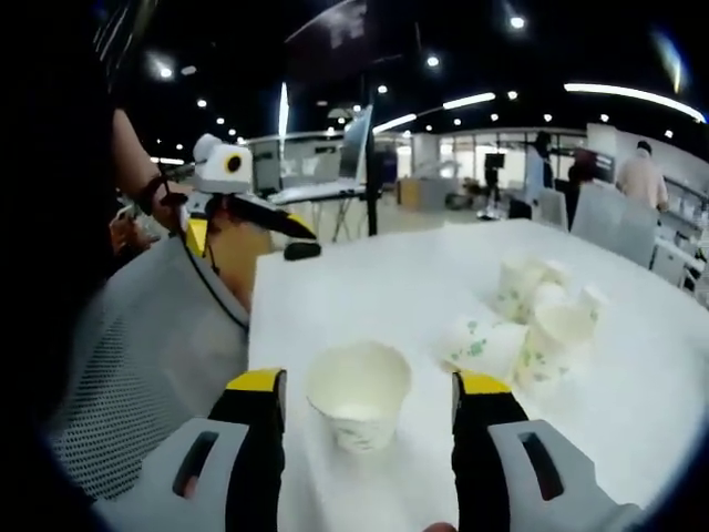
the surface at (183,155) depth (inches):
171.4
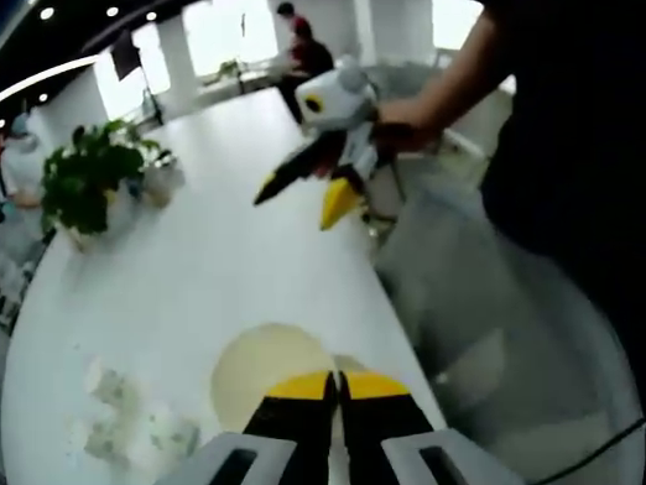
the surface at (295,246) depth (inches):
16.8
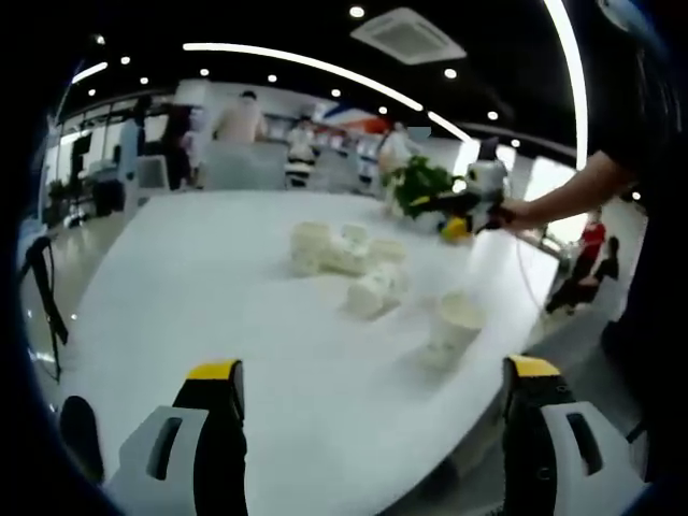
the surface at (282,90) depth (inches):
143.9
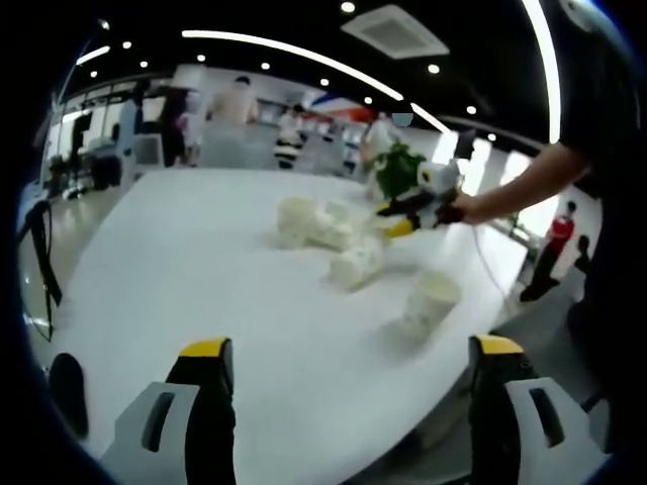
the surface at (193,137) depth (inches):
89.2
